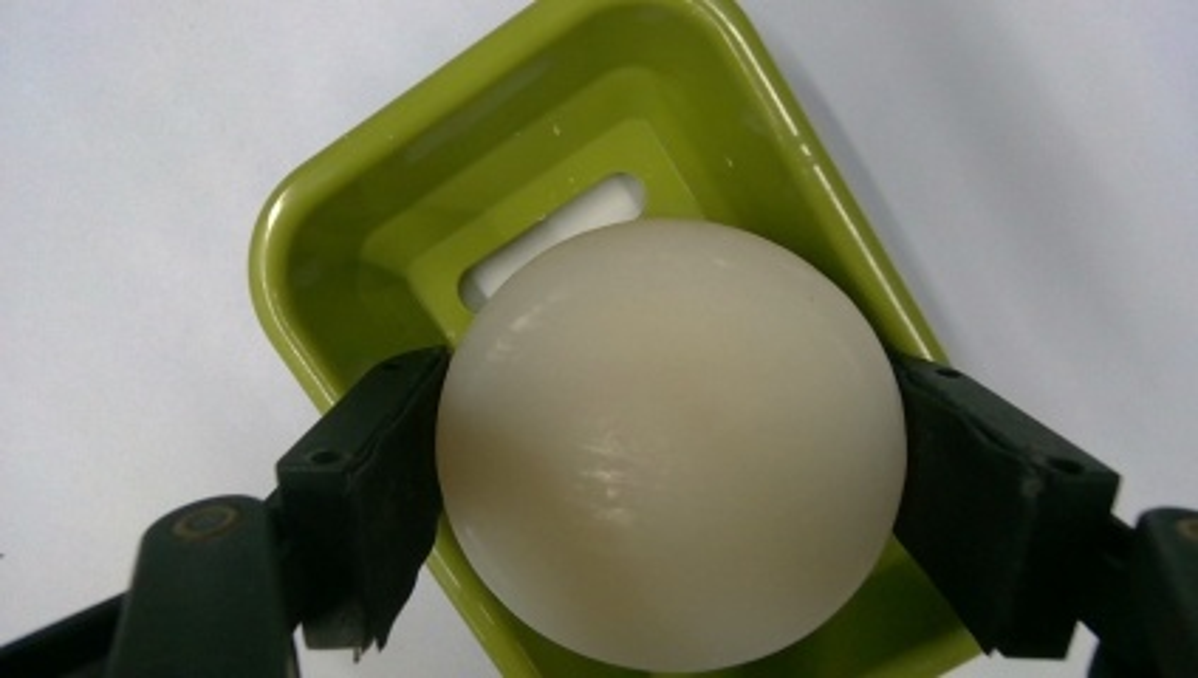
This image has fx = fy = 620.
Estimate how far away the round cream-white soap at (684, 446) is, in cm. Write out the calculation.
Physical size ≈ 5.9 cm
Opposite edges: (439, 446), (902, 446)
Size in the image = 902 - 439 = 463 px
Depth = focal length · physical size / size in the image = 620 · 5.9 / 463 = 7.9 cm
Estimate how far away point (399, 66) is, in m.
0.13
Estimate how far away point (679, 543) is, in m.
0.07
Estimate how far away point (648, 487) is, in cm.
7.4
